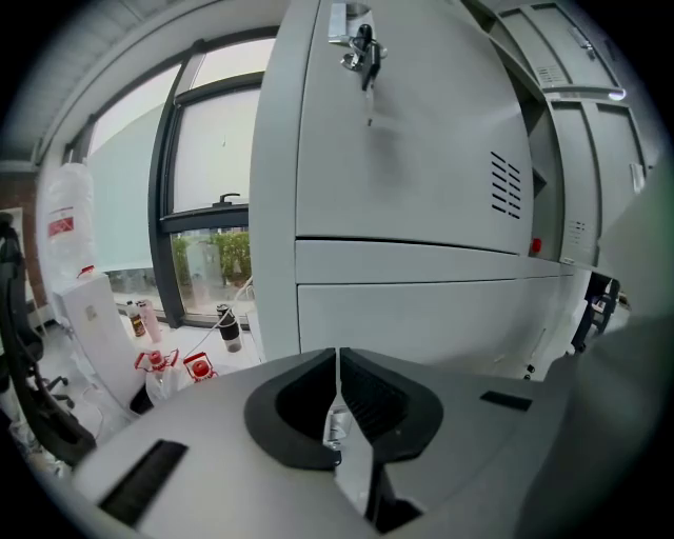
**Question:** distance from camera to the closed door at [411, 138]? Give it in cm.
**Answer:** 8.7

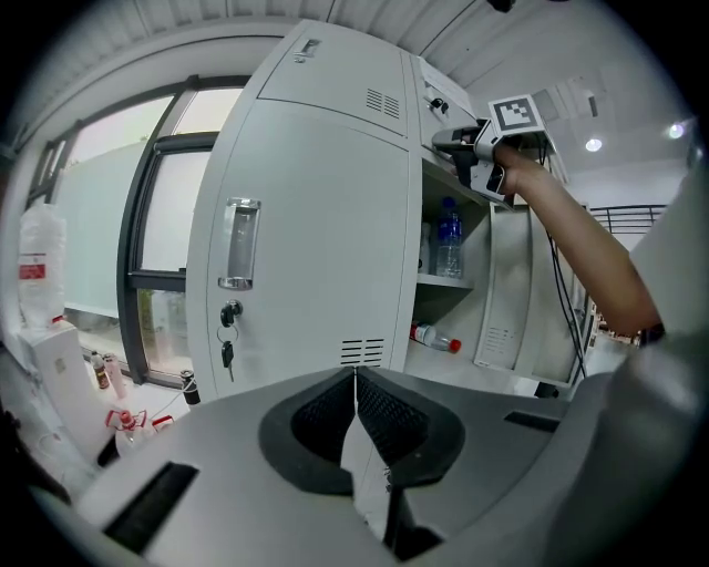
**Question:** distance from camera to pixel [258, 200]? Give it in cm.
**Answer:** 17.2

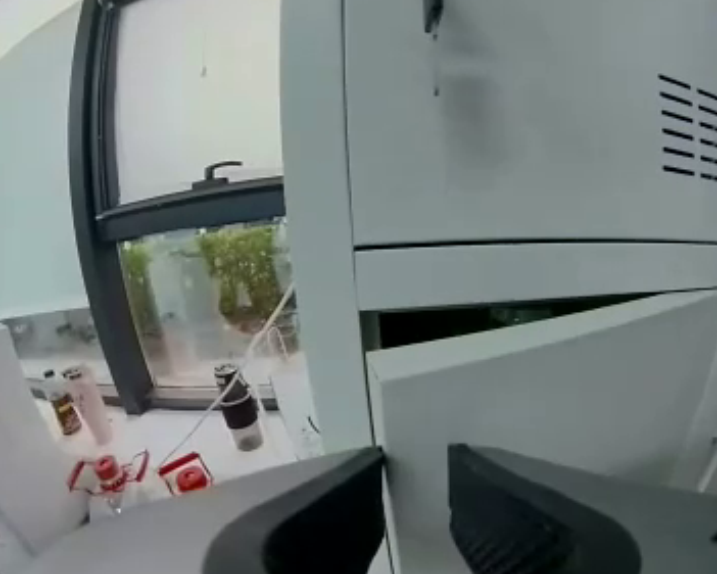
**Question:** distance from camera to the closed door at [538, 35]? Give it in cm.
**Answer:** 11.1

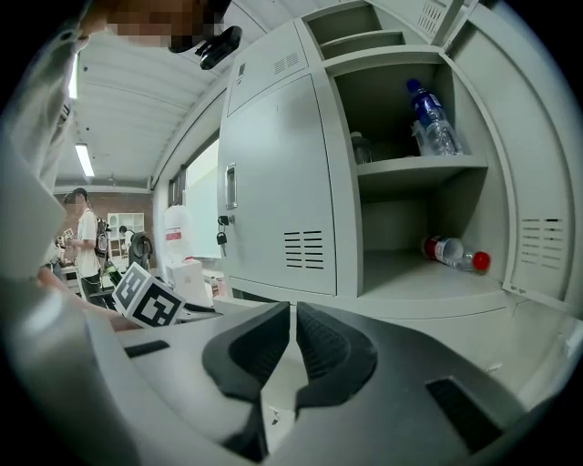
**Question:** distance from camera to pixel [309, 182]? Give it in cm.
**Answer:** 20.4

